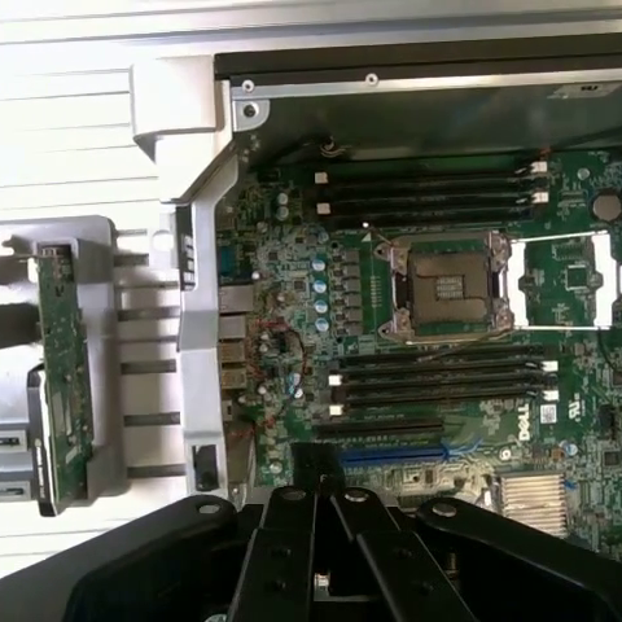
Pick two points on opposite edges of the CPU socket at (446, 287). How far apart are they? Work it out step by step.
True span ≈ 7.5 cm
Edge pixels: (393, 290), (501, 285)
Span in the image = √((501 − 393)² + (290 − 285)²) = 108 px
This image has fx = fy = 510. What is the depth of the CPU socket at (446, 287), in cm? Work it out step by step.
Distance from the camera = focal length × true span / span in the image = 510 × 7.5 / 108 = 35.4 cm
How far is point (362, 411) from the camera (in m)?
0.362
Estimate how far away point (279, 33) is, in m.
0.371
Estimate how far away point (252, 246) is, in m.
0.359
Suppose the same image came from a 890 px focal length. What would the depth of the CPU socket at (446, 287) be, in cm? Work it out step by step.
Distance from the camera = focal length × true span / span in the image = 890 × 7.5 / 108 = 61.8 cm
